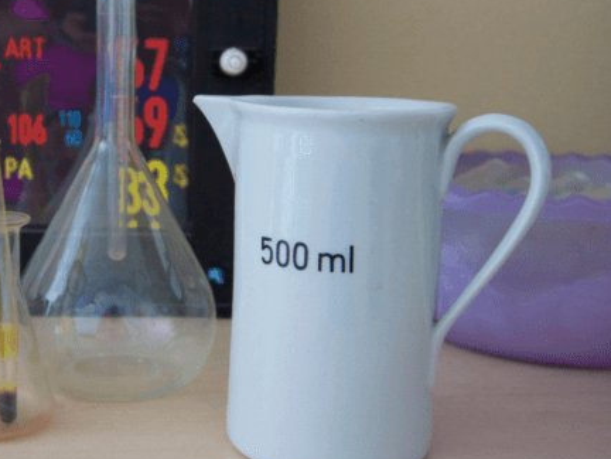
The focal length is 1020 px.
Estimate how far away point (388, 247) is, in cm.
37.0
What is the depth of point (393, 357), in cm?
37.4
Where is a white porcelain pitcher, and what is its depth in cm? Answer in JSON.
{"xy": [344, 275], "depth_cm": 36.9}
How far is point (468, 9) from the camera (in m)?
0.64
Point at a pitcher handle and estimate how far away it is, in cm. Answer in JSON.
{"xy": [515, 227], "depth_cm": 37.1}
